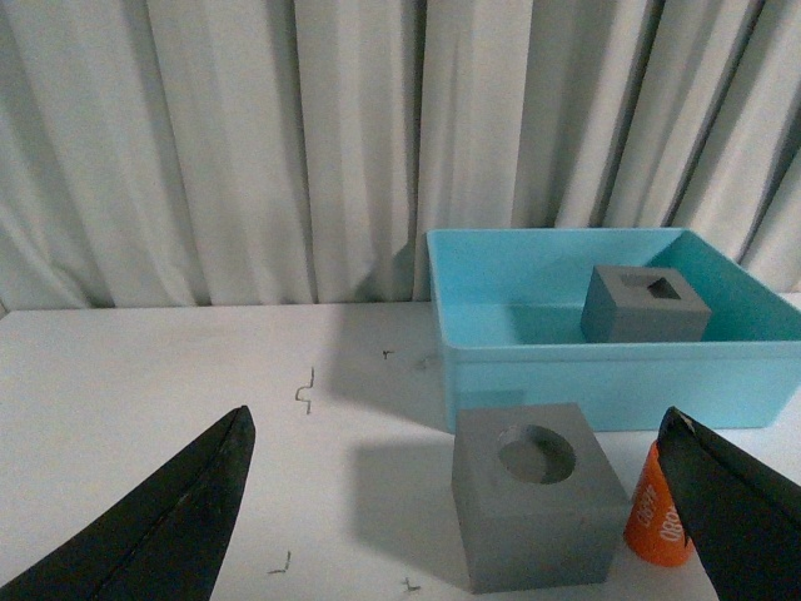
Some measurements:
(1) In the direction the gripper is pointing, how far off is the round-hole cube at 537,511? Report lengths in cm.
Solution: 11.1
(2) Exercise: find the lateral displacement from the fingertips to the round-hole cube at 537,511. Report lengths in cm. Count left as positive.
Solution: -7.0
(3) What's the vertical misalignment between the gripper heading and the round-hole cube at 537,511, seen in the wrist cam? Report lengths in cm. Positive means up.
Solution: -17.5
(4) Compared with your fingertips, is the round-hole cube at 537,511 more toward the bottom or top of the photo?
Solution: bottom
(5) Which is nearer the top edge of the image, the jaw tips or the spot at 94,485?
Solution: the jaw tips
